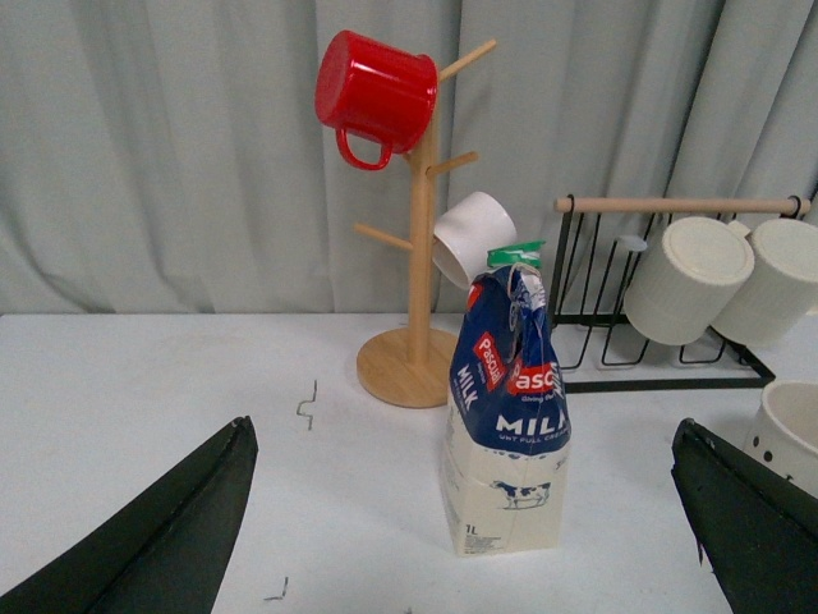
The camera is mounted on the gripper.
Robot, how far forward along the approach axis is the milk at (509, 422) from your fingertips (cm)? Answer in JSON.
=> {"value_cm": 13.6}
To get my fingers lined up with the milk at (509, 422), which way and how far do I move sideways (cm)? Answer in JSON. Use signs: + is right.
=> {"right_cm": 4.6}
